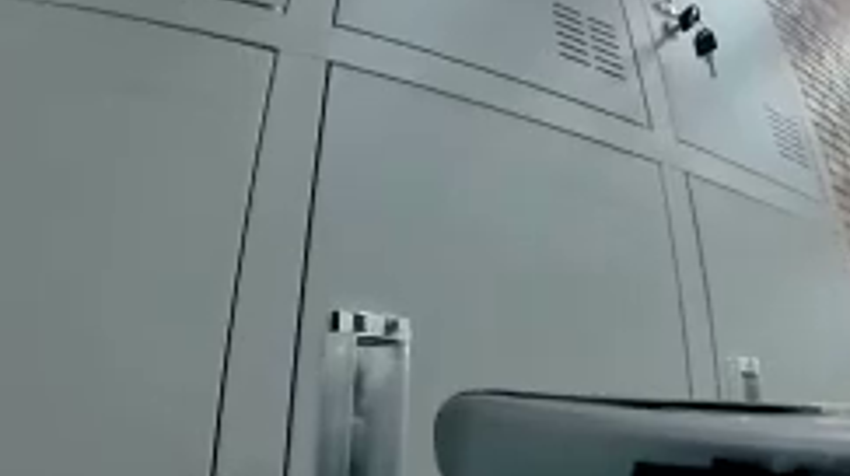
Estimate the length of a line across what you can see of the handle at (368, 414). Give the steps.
Physical size ≈ 4.2 cm
Edge pixels: (320, 412), (408, 416)
Size in the image = √((408 - 320)² + (416 - 412)²) = 88 px
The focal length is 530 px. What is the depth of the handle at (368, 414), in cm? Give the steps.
Depth = focal length · physical size / size in the image = 530 · 4.2 / 88 = 25.3 cm
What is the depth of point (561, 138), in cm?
34.3
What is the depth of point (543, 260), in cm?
30.5
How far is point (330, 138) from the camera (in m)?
0.279
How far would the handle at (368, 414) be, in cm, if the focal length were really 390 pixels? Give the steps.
Depth = focal length · physical size / size in the image = 390 · 4.2 / 88 = 18.6 cm
